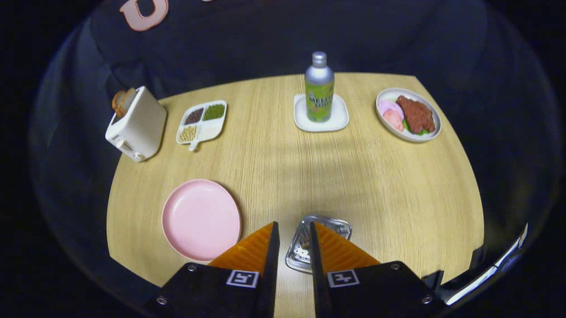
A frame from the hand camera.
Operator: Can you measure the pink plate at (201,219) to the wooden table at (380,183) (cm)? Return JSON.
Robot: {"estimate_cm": 39}
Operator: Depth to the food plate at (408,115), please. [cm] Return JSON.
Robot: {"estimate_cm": 37}
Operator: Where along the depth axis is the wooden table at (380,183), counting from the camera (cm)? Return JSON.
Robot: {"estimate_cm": 34}
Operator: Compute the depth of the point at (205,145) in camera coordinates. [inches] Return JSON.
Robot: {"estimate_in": 18}
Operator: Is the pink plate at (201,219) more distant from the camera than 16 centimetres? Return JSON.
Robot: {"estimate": true}
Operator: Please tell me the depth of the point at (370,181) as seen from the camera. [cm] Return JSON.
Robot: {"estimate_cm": 34}
